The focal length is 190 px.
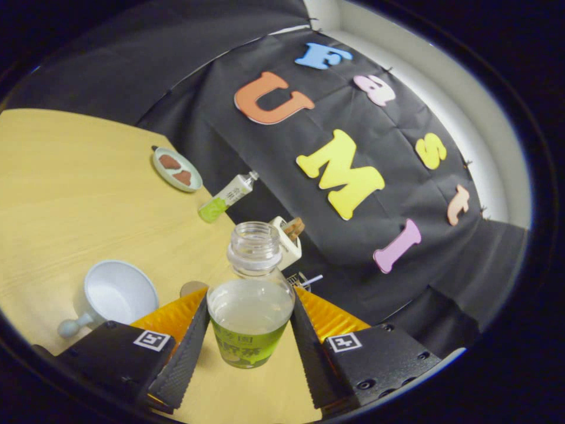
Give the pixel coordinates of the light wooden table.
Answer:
[65,188]

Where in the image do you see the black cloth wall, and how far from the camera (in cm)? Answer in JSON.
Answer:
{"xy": [401, 176], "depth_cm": 71.1}

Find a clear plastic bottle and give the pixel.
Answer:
(251,294)

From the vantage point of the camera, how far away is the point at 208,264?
372 mm

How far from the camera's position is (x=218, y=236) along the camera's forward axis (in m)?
0.495

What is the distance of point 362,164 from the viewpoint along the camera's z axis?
2.330ft

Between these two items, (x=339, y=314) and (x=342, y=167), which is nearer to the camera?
(x=339, y=314)

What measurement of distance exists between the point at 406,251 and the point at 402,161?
472 millimetres

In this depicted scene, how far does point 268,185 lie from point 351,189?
0.327 meters

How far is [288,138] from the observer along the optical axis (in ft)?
2.276

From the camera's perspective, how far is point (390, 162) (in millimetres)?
704

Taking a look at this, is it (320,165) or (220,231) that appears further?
(320,165)

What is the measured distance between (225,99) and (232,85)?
0.106m

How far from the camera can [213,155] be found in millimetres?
693

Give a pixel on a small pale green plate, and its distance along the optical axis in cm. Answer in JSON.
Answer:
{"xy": [176, 169], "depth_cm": 53.8}

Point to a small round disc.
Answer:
(192, 288)

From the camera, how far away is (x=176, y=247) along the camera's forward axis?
327mm

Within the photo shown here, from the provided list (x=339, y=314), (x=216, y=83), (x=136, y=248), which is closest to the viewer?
(x=339, y=314)

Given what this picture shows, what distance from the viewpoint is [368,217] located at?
0.733 meters

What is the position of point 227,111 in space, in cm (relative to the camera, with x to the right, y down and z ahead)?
(-21.3, -49.5, 67.0)

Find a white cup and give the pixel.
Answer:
[120, 293]

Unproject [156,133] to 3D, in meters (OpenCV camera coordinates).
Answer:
(-0.563, -0.431, 0.662)

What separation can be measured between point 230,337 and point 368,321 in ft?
3.471
